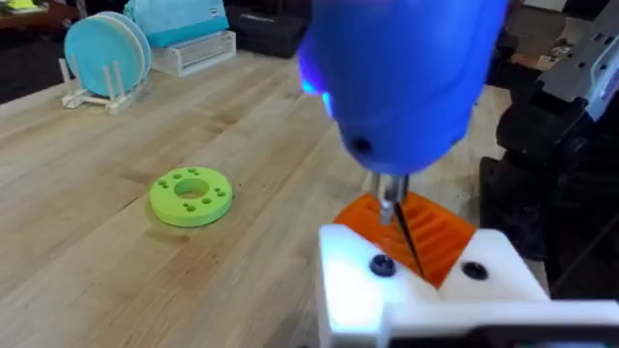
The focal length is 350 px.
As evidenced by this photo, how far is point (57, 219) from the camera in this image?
0.364 meters

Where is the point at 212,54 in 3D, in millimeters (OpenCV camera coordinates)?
(-203, -263, 754)

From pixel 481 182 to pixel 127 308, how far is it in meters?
0.460

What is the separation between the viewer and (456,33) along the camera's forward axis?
70 mm

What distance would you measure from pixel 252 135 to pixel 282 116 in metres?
0.085

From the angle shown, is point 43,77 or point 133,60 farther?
point 43,77

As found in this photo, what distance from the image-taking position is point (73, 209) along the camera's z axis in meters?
0.379

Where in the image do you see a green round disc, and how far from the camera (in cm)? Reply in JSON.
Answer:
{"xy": [190, 196], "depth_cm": 40.6}

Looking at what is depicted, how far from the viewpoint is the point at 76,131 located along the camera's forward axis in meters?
0.496

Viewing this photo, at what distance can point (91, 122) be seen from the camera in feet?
1.709

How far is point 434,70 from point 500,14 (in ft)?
0.075

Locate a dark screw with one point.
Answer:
(381, 266)

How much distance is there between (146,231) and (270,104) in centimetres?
34.4

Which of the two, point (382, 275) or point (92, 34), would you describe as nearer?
point (382, 275)

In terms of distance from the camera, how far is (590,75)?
1.160 feet

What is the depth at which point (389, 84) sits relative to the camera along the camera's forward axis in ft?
0.245

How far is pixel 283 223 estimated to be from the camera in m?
0.398

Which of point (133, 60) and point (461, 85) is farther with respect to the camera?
point (133, 60)

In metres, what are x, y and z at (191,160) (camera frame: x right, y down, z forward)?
(-0.154, -0.022, 0.472)
